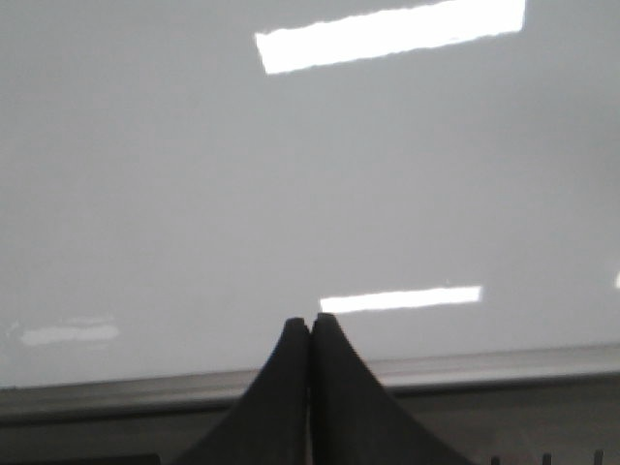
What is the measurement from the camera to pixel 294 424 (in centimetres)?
7.1

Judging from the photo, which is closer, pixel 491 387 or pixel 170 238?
pixel 491 387

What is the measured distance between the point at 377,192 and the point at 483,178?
0.251 feet

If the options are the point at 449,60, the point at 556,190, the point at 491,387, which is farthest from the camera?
the point at 449,60

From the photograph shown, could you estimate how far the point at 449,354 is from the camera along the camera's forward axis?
320 millimetres

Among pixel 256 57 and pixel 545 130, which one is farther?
pixel 256 57

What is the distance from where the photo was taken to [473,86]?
35.7cm

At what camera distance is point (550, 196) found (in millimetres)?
336

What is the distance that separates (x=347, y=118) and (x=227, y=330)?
181 millimetres

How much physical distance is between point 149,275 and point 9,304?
0.368 feet

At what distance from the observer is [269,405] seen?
0.076 meters

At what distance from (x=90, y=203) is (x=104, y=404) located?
0.491ft

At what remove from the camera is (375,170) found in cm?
35.3

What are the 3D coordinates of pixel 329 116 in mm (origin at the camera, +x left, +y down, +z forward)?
(-12, -81, 365)

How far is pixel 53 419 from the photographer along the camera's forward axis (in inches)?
13.51

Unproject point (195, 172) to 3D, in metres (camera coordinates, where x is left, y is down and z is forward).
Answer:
(0.092, -0.038, 0.369)

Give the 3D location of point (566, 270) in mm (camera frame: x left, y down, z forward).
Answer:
(-170, 33, 323)

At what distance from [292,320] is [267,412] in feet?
0.120

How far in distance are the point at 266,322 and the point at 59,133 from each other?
23.0 cm

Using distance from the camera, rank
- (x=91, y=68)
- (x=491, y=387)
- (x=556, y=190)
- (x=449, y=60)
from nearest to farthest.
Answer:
1. (x=491, y=387)
2. (x=556, y=190)
3. (x=449, y=60)
4. (x=91, y=68)

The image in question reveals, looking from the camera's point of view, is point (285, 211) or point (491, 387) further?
point (285, 211)

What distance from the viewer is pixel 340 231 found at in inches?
13.65

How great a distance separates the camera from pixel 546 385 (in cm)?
30.7
